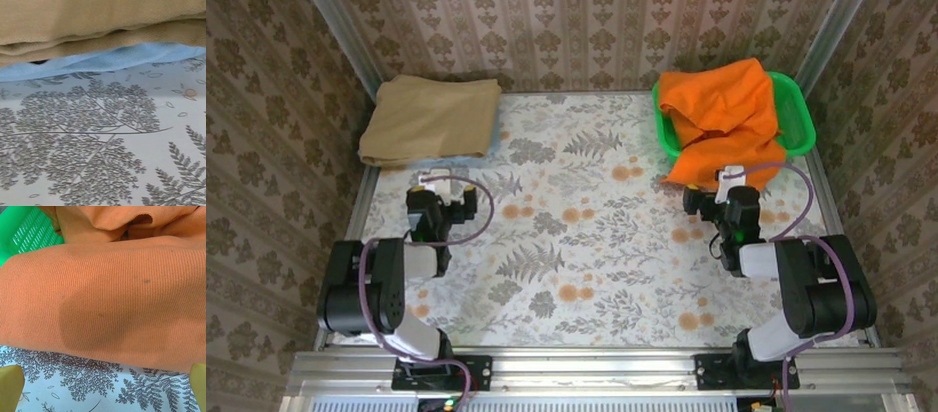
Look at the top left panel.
Say the depth of point (6,129). Use cm. Number only.
Answer: 21.2
Tell me the distance from the camera to point (49,66). Use cm. Number only.
Answer: 20.6
Find the distance between point (159,191) and the camera. Use cm. Number only.
Answer: 16.9
Please report the distance between the lens and point (168,6). Use cm. Number only.
Answer: 15.1
How far does point (168,6) sit from point (159,191), in cm? Number only.
Answer: 10.5
how far away is point (177,20) from the camera in this shot
Use cm. Number only.
Answer: 16.2
